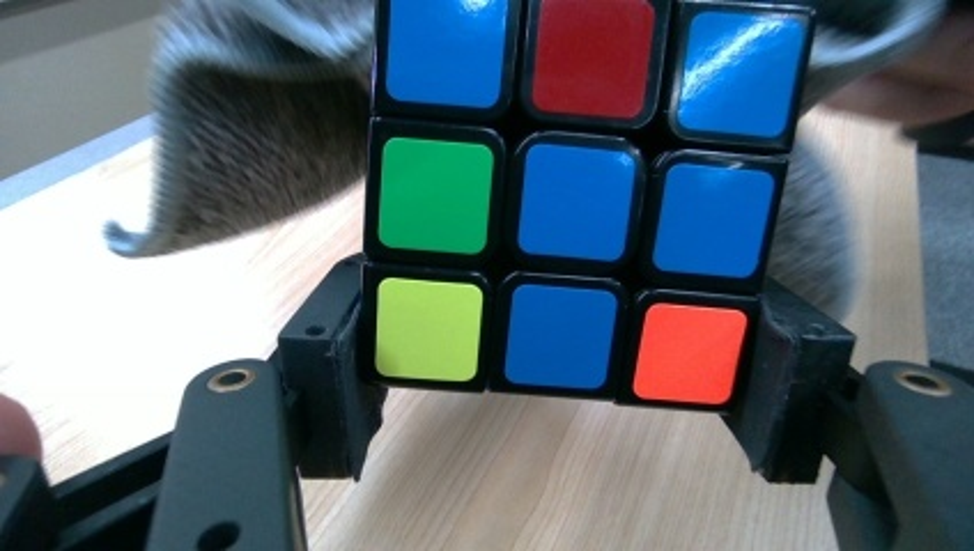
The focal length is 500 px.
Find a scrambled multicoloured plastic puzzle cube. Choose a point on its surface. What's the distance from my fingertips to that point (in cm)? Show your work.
Where the fingertips would meet: at (528, 308), depth ≈ 11.4 cm
Scrambled multicoloured plastic puzzle cube: at (580, 141), depth ≈ 7.5 cm
Ahead = object depth - fingertip depth = 7.5 - 11.4 = -3.9 cm
Right of the fingertips ≈ 0.5 cm
Down from the fingertips ≈ -2.8 cm
Distance = sqrt(ahead^2 + right^2 + down^2) = sqrt((-3.9)^2 + 0.5^2 + (-2.8)^2) = 4.8 cm
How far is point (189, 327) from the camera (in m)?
0.268
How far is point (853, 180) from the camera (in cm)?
29.8
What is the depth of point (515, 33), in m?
0.071
